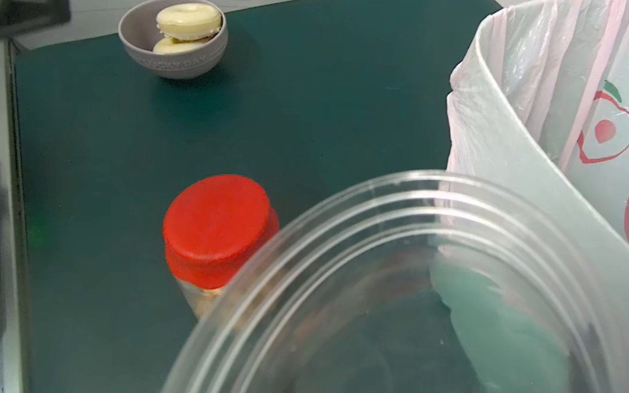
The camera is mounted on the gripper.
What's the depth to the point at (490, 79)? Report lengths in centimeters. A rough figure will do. 19 centimeters
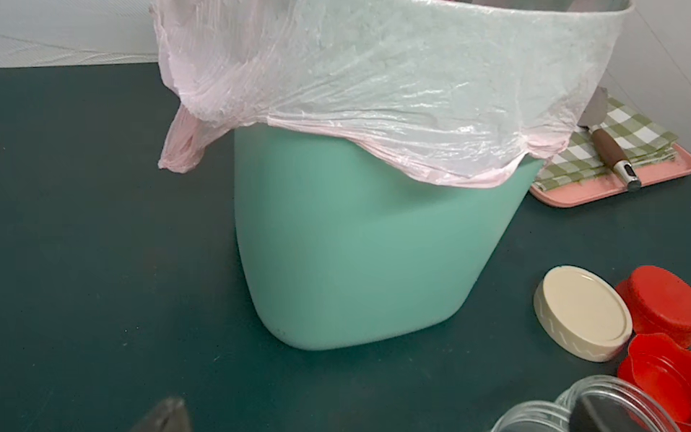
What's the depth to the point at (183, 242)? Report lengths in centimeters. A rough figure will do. 42 centimeters
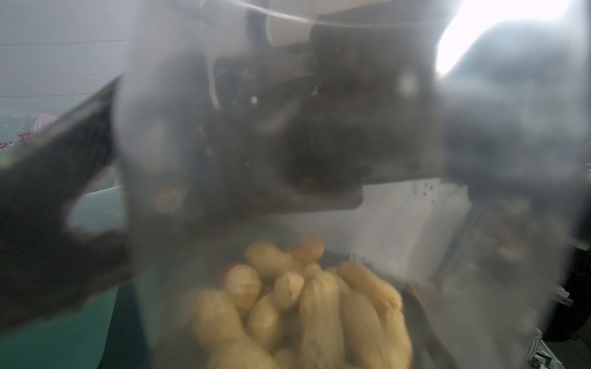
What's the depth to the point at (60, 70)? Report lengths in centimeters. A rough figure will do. 54 centimeters
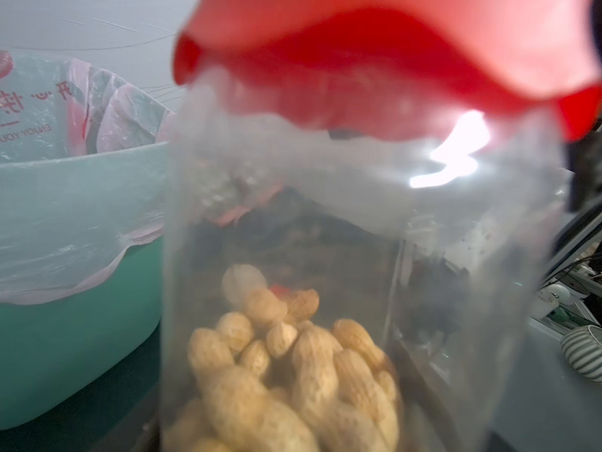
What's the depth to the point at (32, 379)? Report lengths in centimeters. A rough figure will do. 21 centimeters
